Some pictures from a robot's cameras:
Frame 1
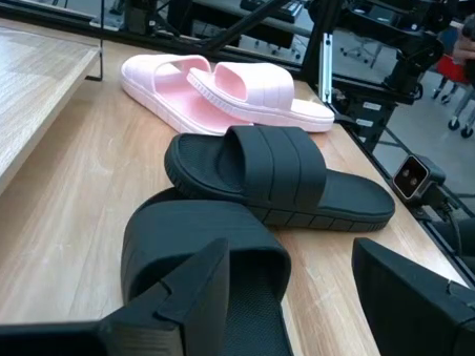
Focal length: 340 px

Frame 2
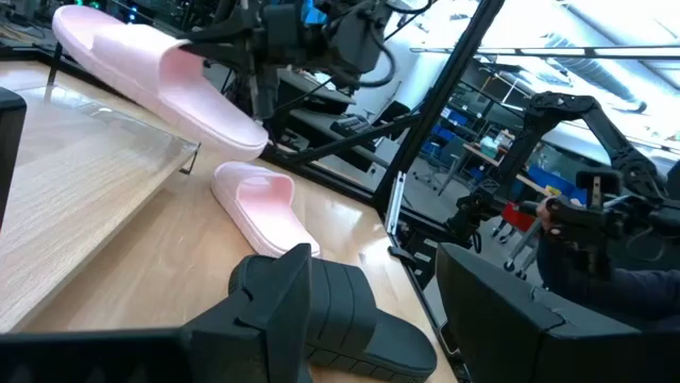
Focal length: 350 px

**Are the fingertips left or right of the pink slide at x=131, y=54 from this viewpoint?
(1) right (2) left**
1

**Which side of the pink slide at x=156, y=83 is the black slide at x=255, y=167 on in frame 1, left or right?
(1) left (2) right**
2

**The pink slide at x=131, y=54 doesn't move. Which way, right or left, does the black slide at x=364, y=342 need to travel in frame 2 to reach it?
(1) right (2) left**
2

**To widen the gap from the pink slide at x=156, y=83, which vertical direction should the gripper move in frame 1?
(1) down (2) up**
1

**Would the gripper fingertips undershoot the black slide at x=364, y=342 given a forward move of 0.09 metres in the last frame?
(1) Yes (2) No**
1

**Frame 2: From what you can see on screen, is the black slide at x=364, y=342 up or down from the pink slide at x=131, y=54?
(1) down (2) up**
1

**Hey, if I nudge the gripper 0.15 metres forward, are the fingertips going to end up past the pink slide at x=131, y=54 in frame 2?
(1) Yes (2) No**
2

